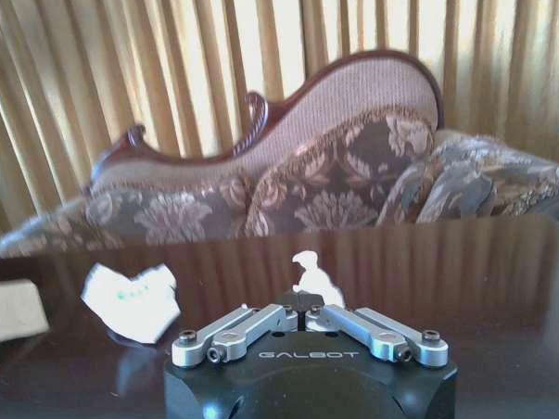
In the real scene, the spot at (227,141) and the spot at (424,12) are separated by 1.29 metres, point to point.
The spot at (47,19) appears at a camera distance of 2.03 metres.
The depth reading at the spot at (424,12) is 1.96 metres.
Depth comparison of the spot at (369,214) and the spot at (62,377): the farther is the spot at (369,214).
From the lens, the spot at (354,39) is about 2.03 metres away.
